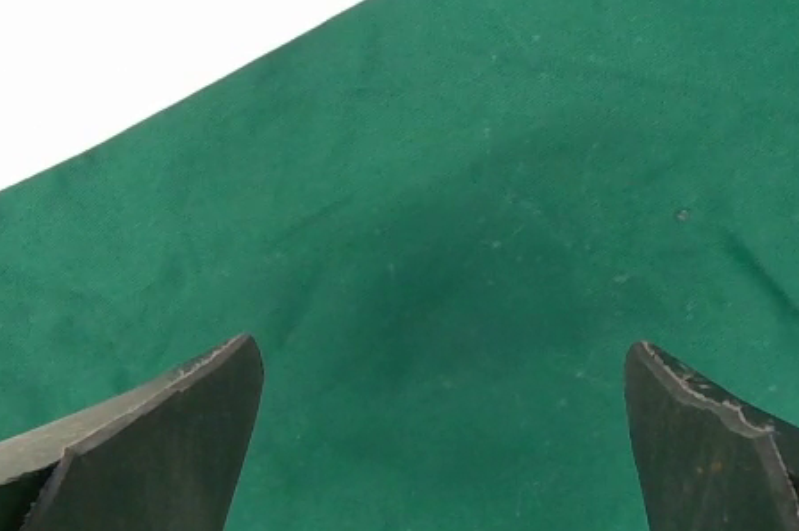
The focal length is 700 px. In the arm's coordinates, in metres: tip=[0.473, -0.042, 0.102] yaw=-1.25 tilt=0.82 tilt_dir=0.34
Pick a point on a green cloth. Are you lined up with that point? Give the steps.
Green cloth: pixel (708, 111)
Spot straight below the gripper: (455, 316)
Error right in the picture ≈ 0.080 m
Error up in the picture ≈ 0.066 m
Picture right, in the arm's axes = (cos(yaw), sin(yaw)) = (cos(-1.25), sin(-1.25)) = (0.315, -0.949)
Picture up, in the arm's axes = (-sin(yaw), cos(yaw)) = (0.949, 0.315)
Move = error right × picture right + error up × picture up = 0.080 × (0.315, -0.949) + 0.066 × (0.949, 0.315) = (0.088, -0.055) m
Goal = tip + move = (0.473, -0.042) + (0.088, -0.055) = (0.561, -0.097) m
Distance to move = √(0.088² + (-0.055)²) = 0.104 m
Lined up (within 0.02 m)? 0.104 ≥ 0.02, so no
